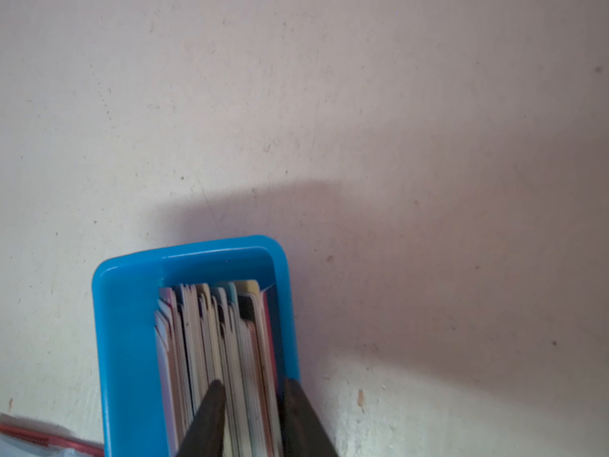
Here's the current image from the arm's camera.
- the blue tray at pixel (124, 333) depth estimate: 4.7 in.
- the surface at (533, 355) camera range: 5.1 in.
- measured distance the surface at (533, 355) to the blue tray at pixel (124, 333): 6.8 in.
